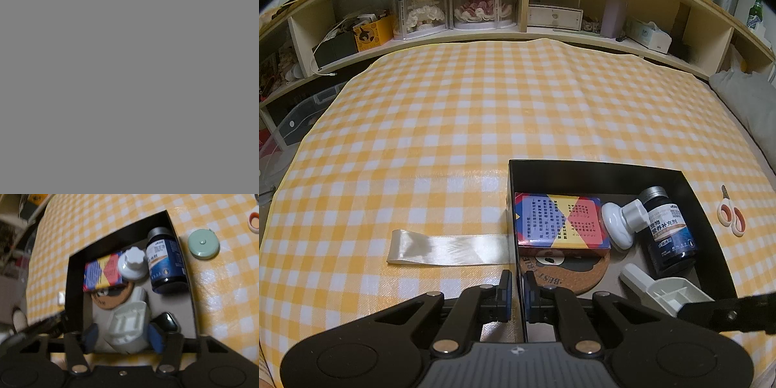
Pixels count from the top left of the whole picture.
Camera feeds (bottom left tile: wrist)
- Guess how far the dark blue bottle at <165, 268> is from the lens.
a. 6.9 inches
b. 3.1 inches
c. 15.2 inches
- a
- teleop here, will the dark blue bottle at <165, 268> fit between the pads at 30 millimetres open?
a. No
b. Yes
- a
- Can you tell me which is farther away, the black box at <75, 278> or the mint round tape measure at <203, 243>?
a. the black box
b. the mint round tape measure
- a
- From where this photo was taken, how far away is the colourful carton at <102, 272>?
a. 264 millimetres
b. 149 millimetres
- a
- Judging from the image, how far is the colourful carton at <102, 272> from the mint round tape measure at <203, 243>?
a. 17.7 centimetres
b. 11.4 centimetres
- a
